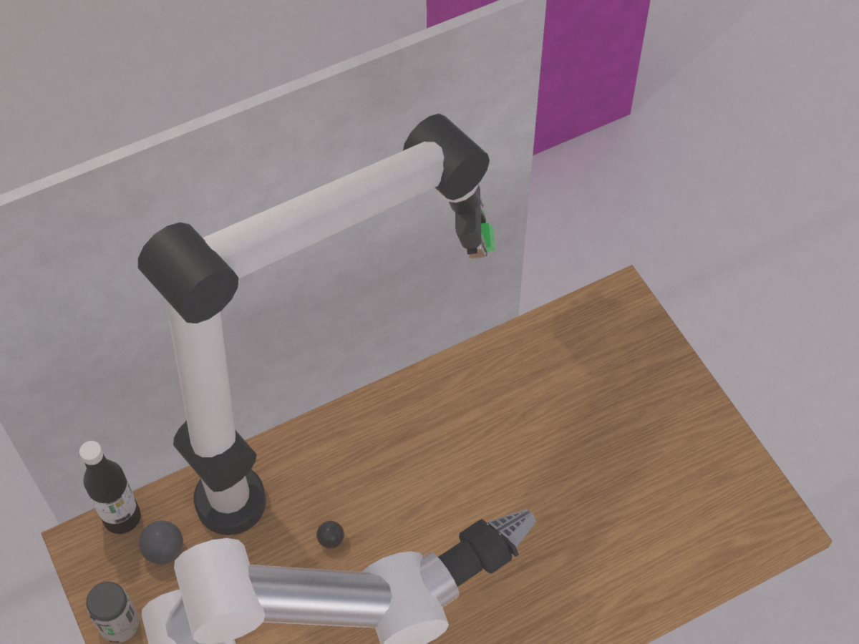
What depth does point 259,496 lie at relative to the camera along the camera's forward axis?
216.4 cm

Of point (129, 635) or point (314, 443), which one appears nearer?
point (129, 635)

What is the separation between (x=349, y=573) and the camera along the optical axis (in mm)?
1911

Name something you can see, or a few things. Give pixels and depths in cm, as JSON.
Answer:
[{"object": "jar", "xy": [112, 612], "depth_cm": 199.5}]

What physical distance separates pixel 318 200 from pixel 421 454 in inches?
23.66

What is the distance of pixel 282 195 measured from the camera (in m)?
2.404

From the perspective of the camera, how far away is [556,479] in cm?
221.4

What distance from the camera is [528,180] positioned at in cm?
274.9

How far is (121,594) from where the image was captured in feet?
6.592

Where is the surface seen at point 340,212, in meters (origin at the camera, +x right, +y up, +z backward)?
(-0.115, 0.141, -1.796)

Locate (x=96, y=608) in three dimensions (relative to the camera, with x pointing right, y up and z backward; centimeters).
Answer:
(-47.6, -41.1, -199.8)

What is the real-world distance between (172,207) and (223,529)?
536mm

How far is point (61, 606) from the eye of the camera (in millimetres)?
3064

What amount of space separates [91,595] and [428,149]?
31.56 inches

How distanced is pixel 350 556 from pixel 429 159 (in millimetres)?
645

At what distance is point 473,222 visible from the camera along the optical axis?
6.719 feet

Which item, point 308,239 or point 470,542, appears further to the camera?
point 470,542

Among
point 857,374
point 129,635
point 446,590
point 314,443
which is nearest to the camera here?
point 446,590
